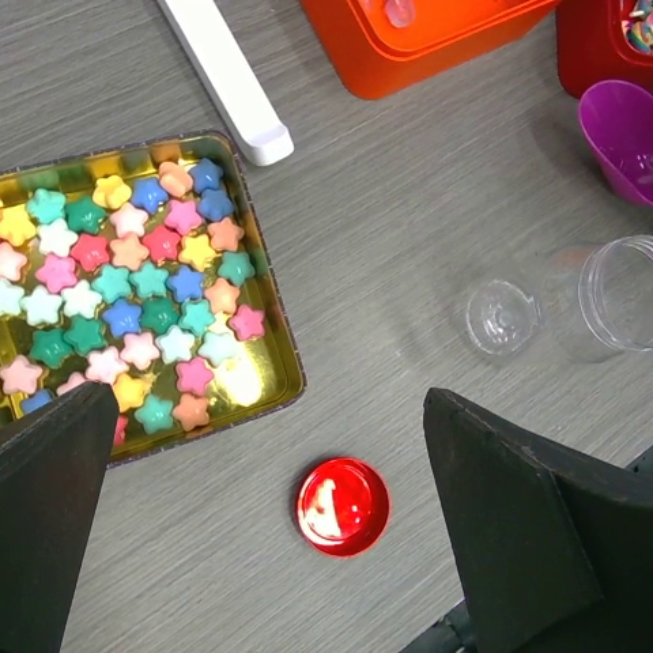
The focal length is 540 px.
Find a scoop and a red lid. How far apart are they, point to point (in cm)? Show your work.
Scoop: pixel (650, 159), depth ≈ 42.2 cm
Red lid: pixel (342, 510), depth ≈ 36.1 cm
Offset across the image ≈ 36.3 cm
Depth offset = 42.2 - 36.1 = 6.1 cm
Total distance = sqrt(offset across the image^2 + depth offset^2) = sqrt(36.3^2 + 6.1^2) = 36.8 cm
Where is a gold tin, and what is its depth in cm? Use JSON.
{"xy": [255, 384], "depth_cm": 34.7}
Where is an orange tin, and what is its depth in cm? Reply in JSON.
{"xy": [378, 57], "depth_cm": 34.9}
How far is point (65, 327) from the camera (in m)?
0.32
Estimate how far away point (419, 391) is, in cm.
38.5
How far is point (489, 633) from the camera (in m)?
0.10
